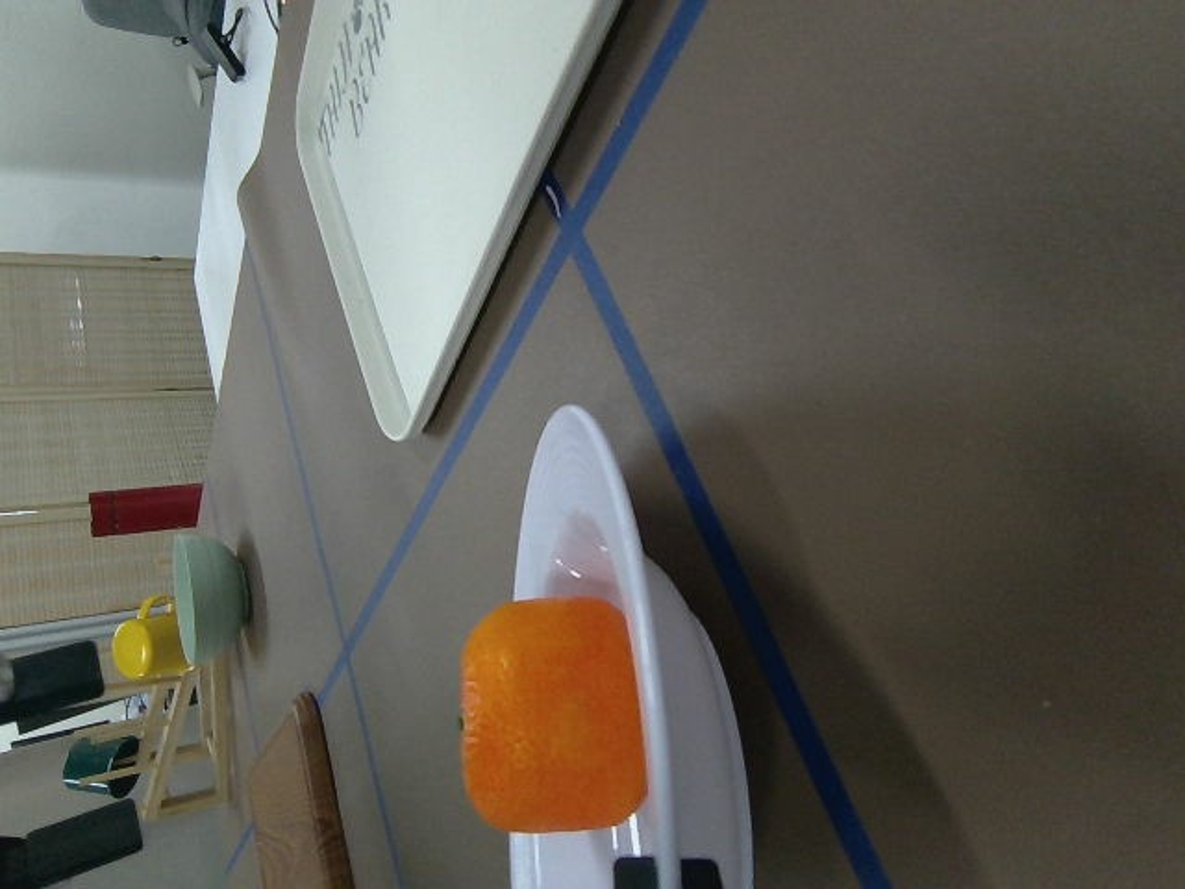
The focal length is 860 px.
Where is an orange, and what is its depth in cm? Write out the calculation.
Position in the image: (552, 754)
Edges: (540, 601), (559, 830)
Apparent size = √((559 − 540)² + (830 − 601)²) = 230 px
Real size ≈ 5.3 cm
Distance = focal length × real size ÷ apparent size = 860 × 5.3 ÷ 230 = 19.8 cm
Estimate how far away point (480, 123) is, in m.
0.35
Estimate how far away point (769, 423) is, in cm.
23.0
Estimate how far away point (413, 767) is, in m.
0.49
